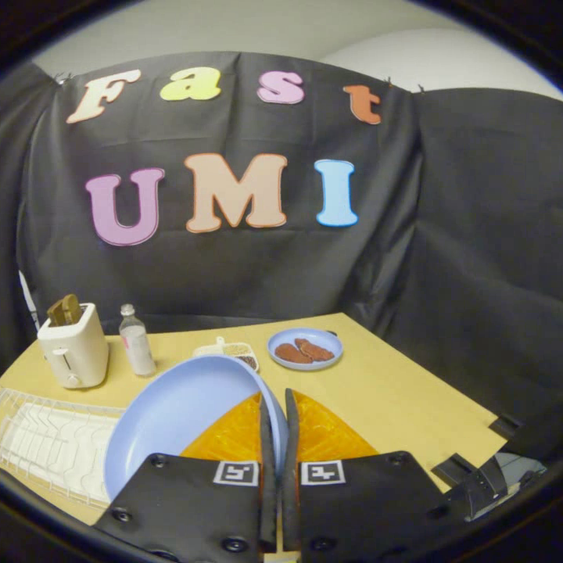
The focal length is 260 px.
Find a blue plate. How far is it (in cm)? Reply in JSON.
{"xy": [319, 337], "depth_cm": 69.5}
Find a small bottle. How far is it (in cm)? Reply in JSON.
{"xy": [131, 327], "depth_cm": 45.7}
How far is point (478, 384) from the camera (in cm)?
73.9
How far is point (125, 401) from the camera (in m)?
0.413
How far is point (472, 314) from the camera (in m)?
0.790
